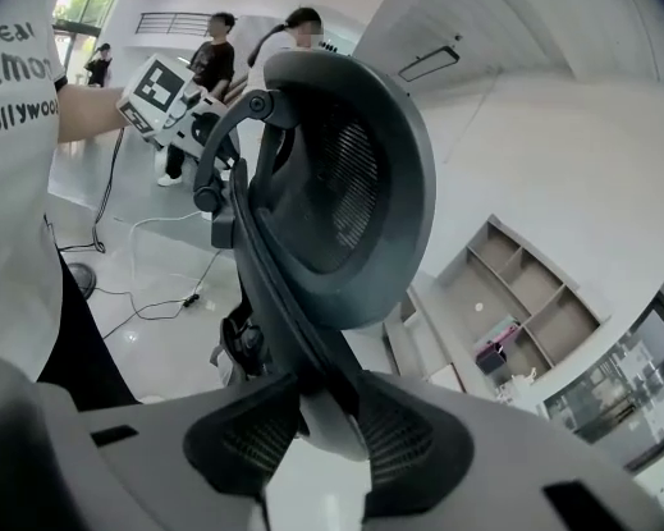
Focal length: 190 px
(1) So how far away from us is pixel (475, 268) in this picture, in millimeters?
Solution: 1153 mm
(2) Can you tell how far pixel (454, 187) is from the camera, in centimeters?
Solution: 153.6 cm
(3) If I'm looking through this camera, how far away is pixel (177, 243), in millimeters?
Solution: 1103 mm
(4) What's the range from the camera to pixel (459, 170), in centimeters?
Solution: 151.8 cm
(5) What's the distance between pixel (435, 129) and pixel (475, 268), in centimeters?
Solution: 196.5 cm
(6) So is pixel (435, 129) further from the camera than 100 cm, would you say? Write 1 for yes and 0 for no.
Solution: 1
